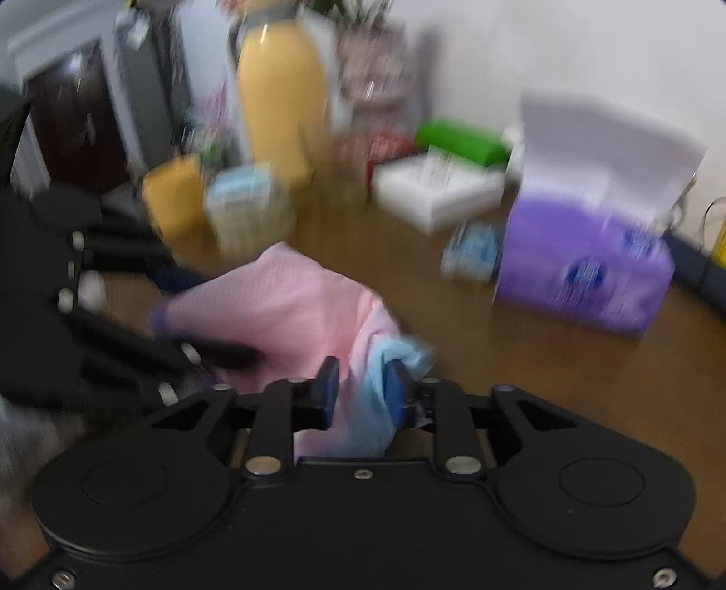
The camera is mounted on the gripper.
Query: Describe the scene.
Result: A black gripper is at a brown table, with a pink and light blue cloth by its jaws and another black robotic part at the left. Behind the cloth are a purple package with an open white flap, a white box, a green item and some small containers. A yellow vase and a pinkish vase stand further back near a white wall, and a dark door is visible at the far left.
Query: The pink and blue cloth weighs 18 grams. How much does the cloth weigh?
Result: 18 grams
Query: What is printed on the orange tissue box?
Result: The tissue box is purple, not orange, and its printing is too blurry to read.
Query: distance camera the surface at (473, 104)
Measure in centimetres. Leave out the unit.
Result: 49.9
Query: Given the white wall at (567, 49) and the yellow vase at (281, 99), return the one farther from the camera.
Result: yellow vase
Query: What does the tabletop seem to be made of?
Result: Brown wood
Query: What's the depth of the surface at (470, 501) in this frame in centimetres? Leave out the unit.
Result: 4.5
